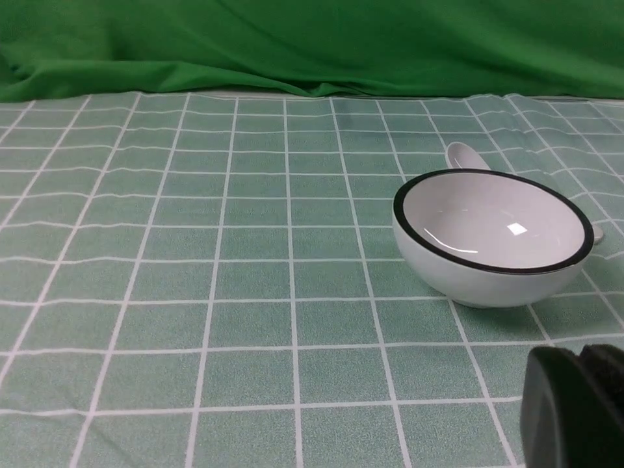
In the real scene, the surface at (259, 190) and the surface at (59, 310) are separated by 17.2 cm, point to point.
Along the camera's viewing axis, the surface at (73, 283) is 35.4 cm out.
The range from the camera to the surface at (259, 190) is 45.4 cm.
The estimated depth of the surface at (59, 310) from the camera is 33.4 cm.
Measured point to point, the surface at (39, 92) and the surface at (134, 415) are 40.8 cm apart.
